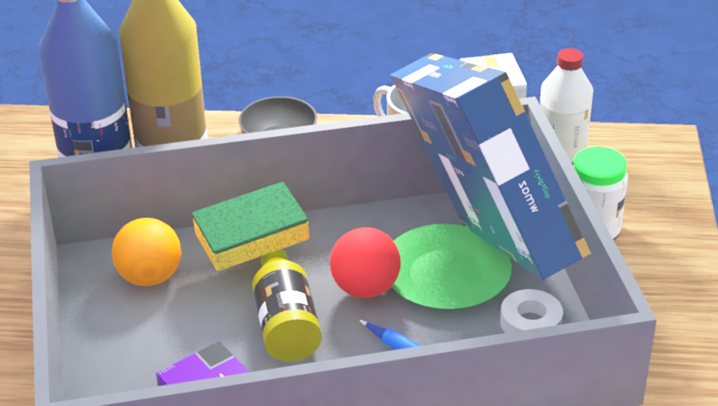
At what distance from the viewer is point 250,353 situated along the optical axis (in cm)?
148.1

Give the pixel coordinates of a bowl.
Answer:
[276,114]

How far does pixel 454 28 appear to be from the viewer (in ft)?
10.585

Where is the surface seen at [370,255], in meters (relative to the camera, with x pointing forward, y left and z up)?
(1.486, -0.012, -0.057)

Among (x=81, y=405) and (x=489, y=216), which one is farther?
(x=489, y=216)

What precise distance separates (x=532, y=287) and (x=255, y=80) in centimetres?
160.5

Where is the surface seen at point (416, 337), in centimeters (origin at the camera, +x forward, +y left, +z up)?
(149.8, -6.2, -14.6)

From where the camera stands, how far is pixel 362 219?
5.444 feet

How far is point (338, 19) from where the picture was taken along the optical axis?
3.264 metres

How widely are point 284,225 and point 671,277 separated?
1.472ft

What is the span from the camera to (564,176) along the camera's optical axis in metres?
1.537

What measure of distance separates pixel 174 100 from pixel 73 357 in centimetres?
31.9

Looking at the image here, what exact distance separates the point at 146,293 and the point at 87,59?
0.271 m

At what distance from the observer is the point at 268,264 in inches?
59.29

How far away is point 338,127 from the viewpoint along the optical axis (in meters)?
1.609

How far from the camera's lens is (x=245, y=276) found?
158.1 centimetres

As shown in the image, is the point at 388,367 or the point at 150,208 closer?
the point at 388,367

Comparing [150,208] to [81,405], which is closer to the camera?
[81,405]
